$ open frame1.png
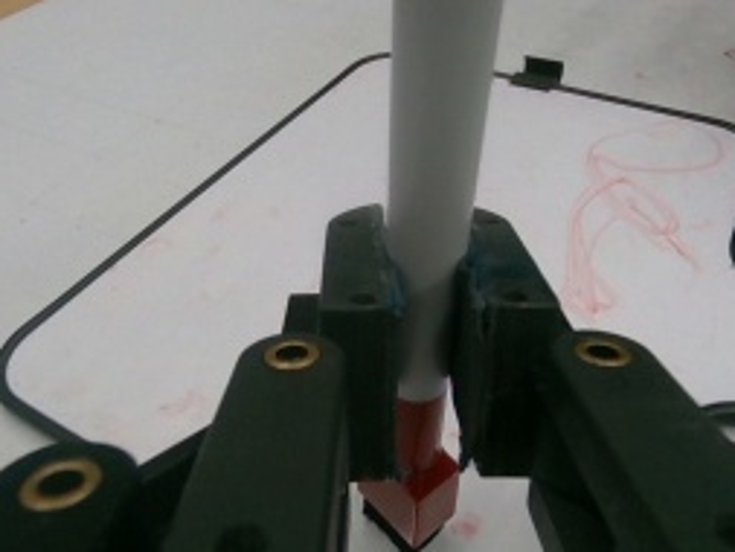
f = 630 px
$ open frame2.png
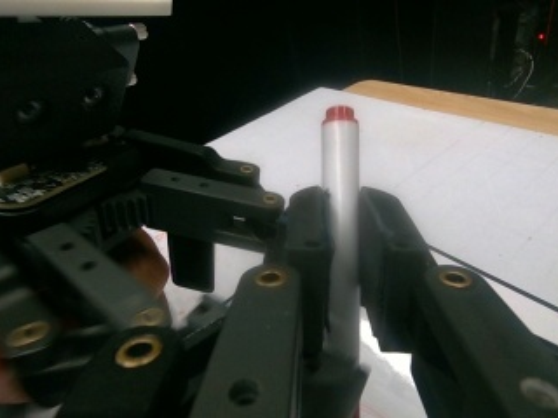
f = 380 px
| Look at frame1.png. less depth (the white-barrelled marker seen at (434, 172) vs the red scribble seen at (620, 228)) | white-barrelled marker |
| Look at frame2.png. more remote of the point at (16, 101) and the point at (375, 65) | point at (375, 65) |
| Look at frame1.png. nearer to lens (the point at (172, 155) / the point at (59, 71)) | point at (172, 155) |
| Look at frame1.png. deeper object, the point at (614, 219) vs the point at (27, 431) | point at (614, 219) |
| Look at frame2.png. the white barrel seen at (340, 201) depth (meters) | 0.09 |
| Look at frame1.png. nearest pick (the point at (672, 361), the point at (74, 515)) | point at (74, 515) |
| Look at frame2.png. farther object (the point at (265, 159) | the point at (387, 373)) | point at (265, 159) |
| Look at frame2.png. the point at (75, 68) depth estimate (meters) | 0.11 |
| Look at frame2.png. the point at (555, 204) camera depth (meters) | 0.27 |
